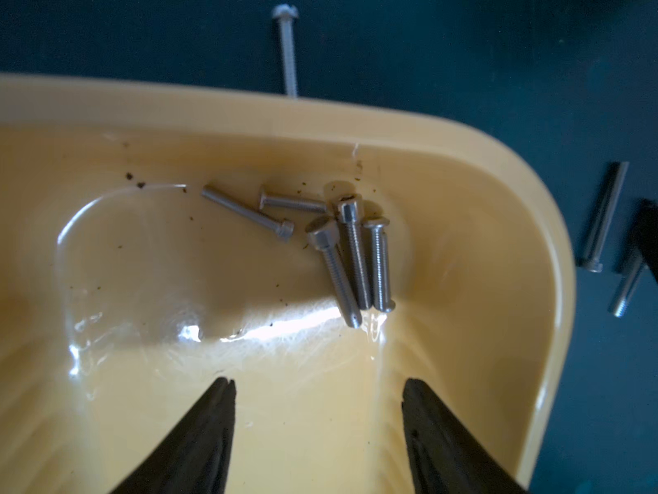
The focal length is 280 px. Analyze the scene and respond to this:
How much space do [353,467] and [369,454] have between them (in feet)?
0.038

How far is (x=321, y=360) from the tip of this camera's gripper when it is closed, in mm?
35

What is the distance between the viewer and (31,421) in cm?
9.5

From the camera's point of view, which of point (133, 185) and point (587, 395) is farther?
point (587, 395)

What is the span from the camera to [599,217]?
15.3cm

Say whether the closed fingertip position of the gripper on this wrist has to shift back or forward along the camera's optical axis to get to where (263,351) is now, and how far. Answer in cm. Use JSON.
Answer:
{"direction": "forward", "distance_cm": 2.6}

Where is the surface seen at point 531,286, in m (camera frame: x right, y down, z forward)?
(0.053, 0.010, 0.074)

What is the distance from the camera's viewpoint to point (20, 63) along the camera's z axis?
0.260 ft

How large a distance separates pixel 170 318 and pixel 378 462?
0.134 m

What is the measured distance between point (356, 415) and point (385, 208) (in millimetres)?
102

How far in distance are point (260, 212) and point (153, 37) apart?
0.205 feet

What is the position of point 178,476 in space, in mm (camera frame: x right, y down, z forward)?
(-34, 48, 62)

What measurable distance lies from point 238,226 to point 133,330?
0.056 meters

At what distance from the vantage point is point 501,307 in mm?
84

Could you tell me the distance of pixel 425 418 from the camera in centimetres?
8.0

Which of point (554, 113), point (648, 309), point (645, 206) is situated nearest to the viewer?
point (554, 113)

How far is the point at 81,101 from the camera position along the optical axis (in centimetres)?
4.1

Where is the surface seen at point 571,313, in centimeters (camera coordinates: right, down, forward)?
(6.1, 1.6, 7.2)

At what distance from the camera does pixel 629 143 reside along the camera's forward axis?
145 millimetres

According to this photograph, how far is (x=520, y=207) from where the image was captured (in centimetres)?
6.5

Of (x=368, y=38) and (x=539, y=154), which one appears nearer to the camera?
(x=368, y=38)

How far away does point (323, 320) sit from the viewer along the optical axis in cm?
12.6

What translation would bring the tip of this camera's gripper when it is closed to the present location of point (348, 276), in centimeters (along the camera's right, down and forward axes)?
(1.1, -3.6, 2.5)

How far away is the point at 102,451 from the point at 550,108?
0.242 metres

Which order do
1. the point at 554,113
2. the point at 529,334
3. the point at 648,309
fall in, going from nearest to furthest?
1. the point at 529,334
2. the point at 554,113
3. the point at 648,309

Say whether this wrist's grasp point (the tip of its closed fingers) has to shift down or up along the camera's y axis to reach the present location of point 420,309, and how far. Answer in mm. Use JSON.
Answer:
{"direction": "up", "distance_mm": 23}

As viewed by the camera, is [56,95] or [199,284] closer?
[56,95]
